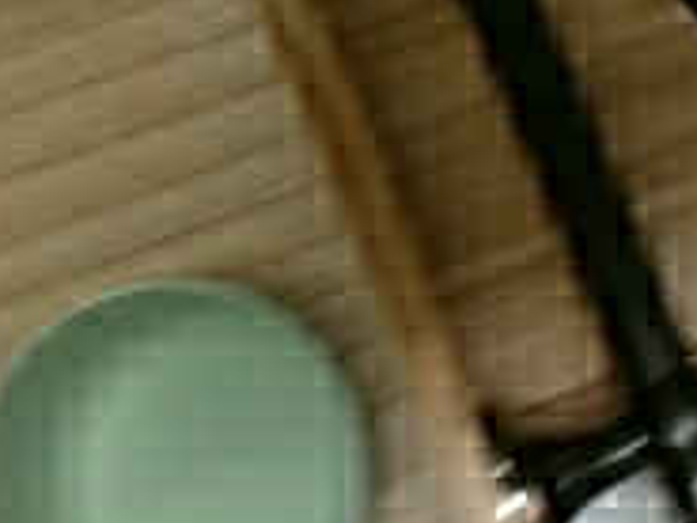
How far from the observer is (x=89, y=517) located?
38.3 centimetres

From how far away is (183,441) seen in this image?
38.3cm

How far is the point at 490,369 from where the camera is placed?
38.5 cm

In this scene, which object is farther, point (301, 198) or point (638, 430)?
point (301, 198)

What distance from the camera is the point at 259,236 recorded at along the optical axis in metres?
0.395

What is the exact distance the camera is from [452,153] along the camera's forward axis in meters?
0.397

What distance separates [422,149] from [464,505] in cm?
15.0

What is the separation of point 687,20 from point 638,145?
4.7 centimetres

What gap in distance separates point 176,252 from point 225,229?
0.018m

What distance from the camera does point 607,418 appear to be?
0.375 metres

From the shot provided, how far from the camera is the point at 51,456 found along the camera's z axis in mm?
379

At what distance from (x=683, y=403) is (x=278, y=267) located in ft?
0.482

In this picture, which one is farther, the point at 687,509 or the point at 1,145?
the point at 1,145

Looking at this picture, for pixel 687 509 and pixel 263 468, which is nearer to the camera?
pixel 687 509

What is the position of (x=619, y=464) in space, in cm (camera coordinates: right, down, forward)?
(7.1, 5.4, 30.4)

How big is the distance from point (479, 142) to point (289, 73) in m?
0.103

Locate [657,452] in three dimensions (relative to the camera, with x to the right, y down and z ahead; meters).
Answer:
(0.082, 0.051, 0.305)

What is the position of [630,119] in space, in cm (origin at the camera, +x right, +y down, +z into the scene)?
(9.5, -4.9, 38.9)

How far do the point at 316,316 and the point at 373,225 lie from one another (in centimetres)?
8.7

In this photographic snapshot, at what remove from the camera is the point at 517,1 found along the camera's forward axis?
33.2 centimetres

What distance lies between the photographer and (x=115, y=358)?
0.379m
